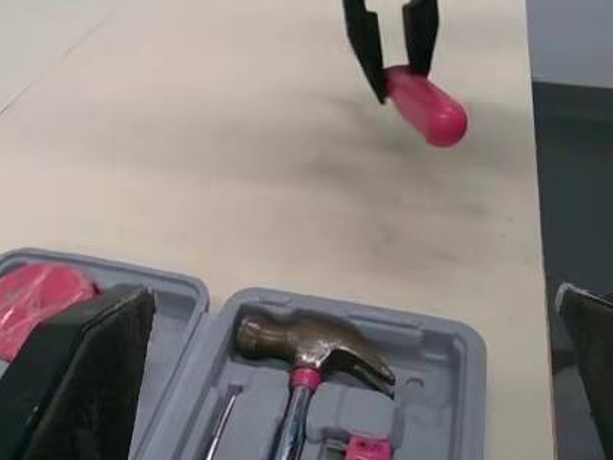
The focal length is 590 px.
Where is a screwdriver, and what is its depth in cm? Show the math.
Position in the image: (424, 106)
Opposite edges: (407, 122), (440, 89)
Span in the image = √((440 - 407)² + (122 - 89)²) = 47 px
Physical span ≈ 2.4 cm
Distance = focal length · physical span / span in the image = 590 · 2.4 / 47 = 30.1 cm
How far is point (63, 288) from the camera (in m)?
0.279
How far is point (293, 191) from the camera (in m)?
0.366
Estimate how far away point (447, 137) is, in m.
0.302
